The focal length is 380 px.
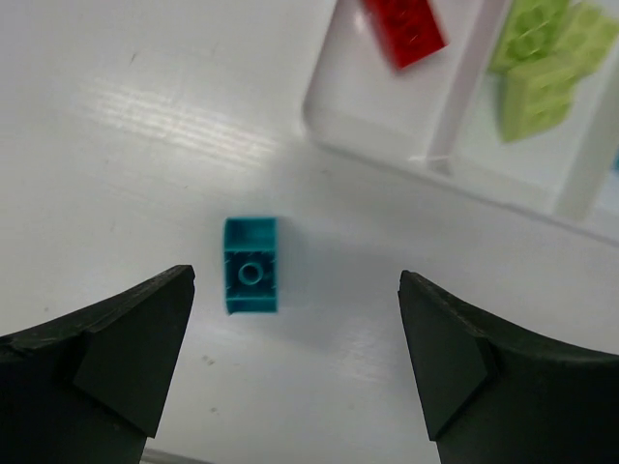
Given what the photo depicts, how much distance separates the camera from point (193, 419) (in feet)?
0.935

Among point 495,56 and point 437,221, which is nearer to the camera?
point 495,56

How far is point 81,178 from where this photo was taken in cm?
25.0

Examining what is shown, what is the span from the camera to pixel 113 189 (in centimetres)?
25.2

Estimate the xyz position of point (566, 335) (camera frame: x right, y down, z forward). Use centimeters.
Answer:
(19.9, 7.8, 29.1)

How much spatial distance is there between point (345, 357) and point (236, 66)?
0.217m

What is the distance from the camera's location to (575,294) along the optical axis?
0.286 metres

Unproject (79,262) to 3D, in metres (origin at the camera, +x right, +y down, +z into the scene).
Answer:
(-0.158, 0.019, 0.259)

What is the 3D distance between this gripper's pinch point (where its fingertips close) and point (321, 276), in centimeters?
12.3

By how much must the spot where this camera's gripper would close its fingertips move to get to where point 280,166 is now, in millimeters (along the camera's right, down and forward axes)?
(-13, -63, 107)

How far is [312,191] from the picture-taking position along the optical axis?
26.0 centimetres

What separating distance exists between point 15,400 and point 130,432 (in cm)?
4.6

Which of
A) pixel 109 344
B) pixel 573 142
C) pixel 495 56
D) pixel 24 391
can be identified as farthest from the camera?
pixel 573 142

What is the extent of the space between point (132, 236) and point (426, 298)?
0.697 ft

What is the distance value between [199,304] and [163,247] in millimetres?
47

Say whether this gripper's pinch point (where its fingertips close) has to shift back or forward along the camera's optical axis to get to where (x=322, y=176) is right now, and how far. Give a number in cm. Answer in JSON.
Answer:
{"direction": "forward", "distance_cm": 11.0}

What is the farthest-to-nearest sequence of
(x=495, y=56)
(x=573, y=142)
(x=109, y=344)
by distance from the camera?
(x=573, y=142), (x=495, y=56), (x=109, y=344)

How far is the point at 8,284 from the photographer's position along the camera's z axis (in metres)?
0.259

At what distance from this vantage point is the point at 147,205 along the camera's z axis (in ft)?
0.837

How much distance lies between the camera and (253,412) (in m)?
0.287

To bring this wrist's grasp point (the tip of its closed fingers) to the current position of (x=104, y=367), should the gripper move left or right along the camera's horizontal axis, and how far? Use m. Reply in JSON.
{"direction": "left", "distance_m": 0.041}

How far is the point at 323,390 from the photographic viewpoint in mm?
287

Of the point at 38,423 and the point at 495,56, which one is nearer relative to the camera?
the point at 38,423

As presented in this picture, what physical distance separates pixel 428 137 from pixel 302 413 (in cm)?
22.3

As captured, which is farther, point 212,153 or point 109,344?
point 212,153

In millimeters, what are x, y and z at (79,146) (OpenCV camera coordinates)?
(-150, -58, 246)

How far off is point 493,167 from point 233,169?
7.04 inches
